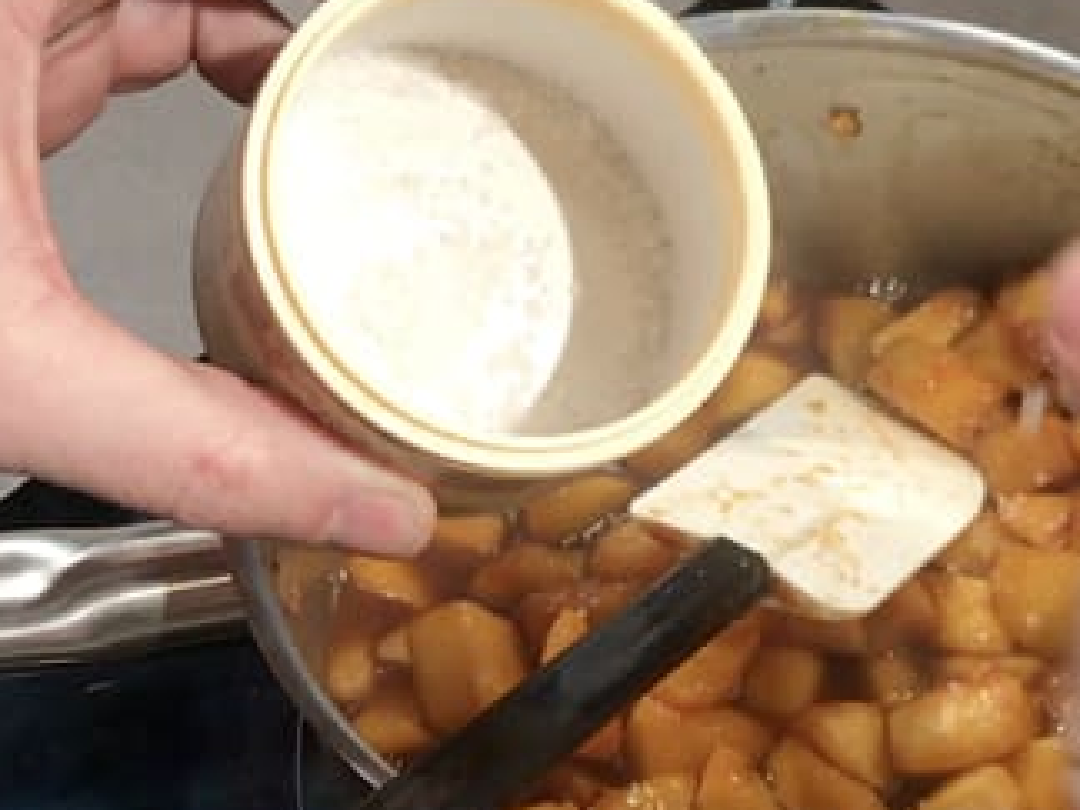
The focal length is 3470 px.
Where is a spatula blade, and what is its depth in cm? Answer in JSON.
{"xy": [825, 498], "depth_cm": 75.7}
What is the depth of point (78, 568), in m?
0.705
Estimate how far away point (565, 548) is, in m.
0.793
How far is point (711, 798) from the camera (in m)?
0.733
